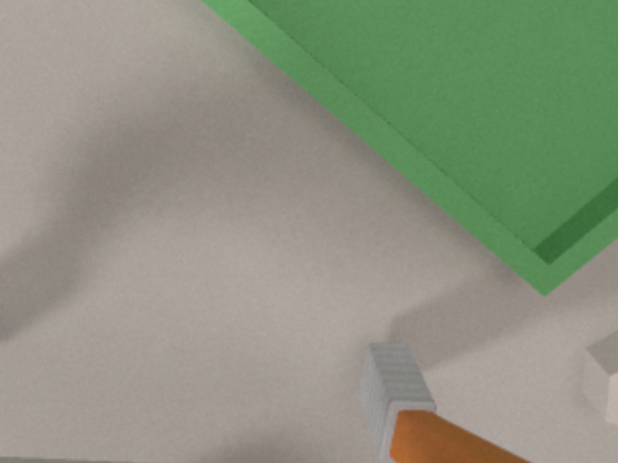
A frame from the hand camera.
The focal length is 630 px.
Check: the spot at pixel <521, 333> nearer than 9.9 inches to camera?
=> Yes
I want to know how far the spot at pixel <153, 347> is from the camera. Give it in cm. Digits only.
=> 13.4
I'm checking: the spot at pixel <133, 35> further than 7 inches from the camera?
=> No
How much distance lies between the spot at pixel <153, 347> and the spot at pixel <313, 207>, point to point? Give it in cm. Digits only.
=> 4.7
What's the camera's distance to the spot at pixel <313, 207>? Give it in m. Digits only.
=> 0.125
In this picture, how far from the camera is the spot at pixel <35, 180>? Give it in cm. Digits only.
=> 11.7
